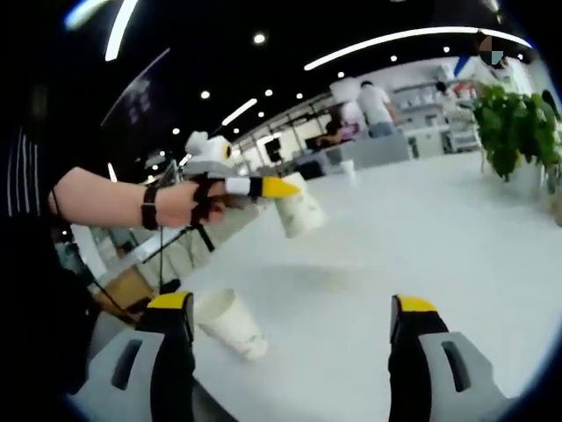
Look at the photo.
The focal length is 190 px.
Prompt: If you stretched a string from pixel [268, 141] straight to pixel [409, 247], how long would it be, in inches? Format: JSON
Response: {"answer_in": 201.1}

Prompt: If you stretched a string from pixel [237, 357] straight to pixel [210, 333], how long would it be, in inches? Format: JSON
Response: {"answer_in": 3.5}

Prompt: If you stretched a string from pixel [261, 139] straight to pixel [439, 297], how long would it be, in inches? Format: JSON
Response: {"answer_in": 225.2}

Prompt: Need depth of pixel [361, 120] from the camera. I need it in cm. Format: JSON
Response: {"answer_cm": 281.4}

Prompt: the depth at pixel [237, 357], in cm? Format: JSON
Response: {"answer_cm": 22.4}

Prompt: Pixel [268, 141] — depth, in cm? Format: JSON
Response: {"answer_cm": 490.1}

